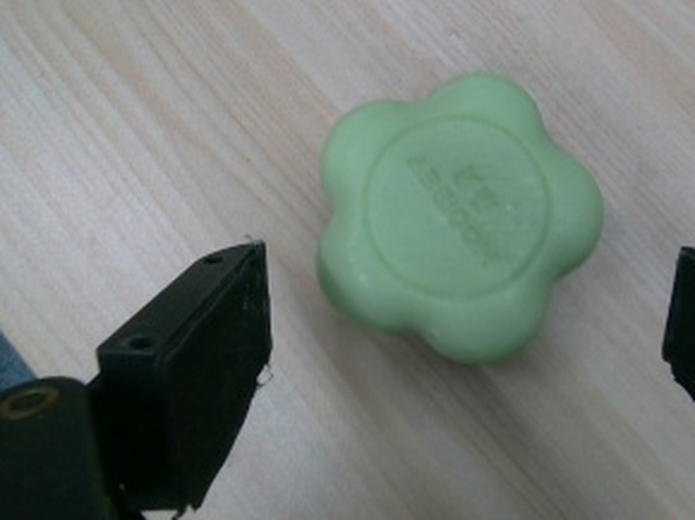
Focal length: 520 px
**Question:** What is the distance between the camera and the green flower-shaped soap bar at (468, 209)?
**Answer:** 10.7 centimeters or so.

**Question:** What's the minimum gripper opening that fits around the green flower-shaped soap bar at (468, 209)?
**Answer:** Roughly 5.9 centimeters.

